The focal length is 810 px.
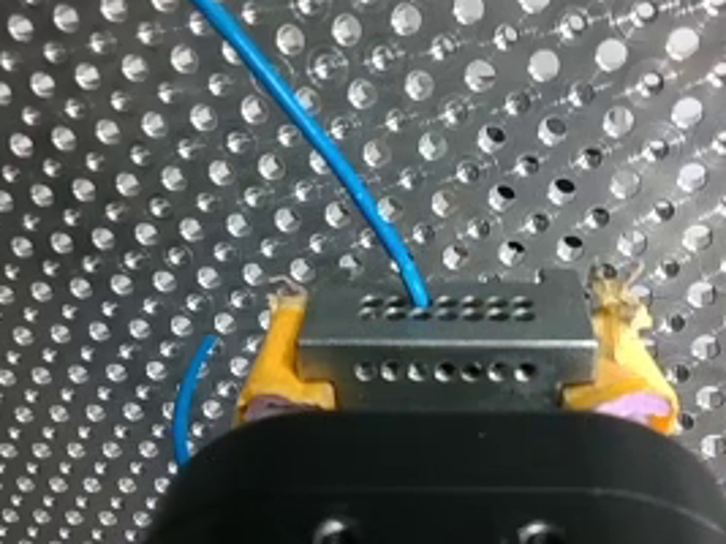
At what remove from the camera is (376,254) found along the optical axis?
29.4cm

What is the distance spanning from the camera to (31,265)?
13.83 inches

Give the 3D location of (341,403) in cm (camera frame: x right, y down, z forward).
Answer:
(-0.3, 2.0, 12.3)

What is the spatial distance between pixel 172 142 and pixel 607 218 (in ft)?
0.51

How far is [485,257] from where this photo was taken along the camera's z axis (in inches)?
11.00

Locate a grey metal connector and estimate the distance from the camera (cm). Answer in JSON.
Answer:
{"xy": [444, 352], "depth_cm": 11.7}

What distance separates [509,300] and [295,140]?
176mm

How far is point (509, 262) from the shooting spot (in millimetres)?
277

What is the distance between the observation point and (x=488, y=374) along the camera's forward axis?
0.12 m

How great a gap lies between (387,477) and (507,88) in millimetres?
192

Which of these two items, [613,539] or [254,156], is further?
[254,156]

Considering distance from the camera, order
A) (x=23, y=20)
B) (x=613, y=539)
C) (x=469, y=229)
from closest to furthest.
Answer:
1. (x=613, y=539)
2. (x=469, y=229)
3. (x=23, y=20)

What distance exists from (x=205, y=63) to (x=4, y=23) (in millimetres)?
77

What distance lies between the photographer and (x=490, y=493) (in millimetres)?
77

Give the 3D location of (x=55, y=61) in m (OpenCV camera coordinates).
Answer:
(-0.108, -0.075, 0.304)

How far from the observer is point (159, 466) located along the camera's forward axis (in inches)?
15.00

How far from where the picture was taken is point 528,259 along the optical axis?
27.4 centimetres

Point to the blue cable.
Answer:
(305, 118)

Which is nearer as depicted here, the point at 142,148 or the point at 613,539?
the point at 613,539
